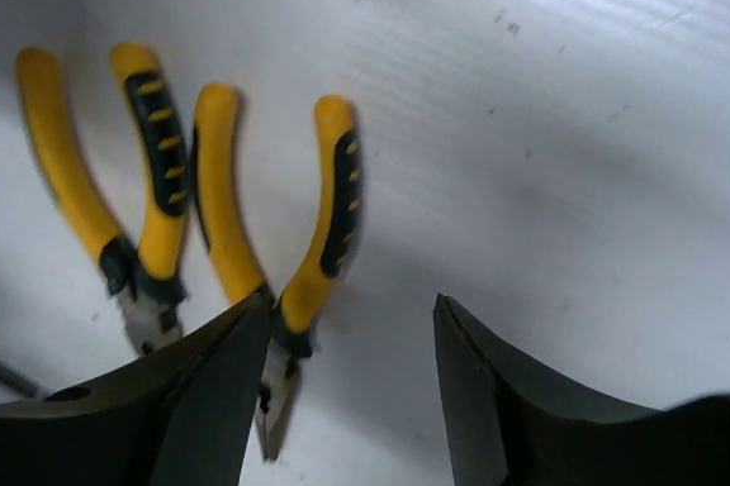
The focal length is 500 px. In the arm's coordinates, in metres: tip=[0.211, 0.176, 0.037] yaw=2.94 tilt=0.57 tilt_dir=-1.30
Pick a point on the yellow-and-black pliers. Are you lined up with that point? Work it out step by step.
Yellow-and-black pliers: at (141, 276)
Spot straight below the gripper: (377, 270)
Offset right in the picture ≈ -0.092 m
Offset up in the picture ≈ -0.011 m
Picture right, in the arm's axes = (cos(yaw), sin(yaw)) = (cos(2.94), sin(2.94)) = (-0.980, 0.200)
Picture up, in the arm's axes = (-sin(yaw), cos(yaw)) = (-0.200, -0.980)
Move = offset right × picture right + offset up × picture up = -0.092 × (-0.980, 0.200) + (-0.011) × (-0.200, -0.980) = (0.092, -0.008) m
Target = tip + move = (0.211, 0.176) + (0.092, -0.008) = (0.303, 0.168) m
Distance to move = √(0.092² + (-0.008)²) = 0.092 m
Lined up (within 0.02 m)? 0.092 ≥ 0.02, so no
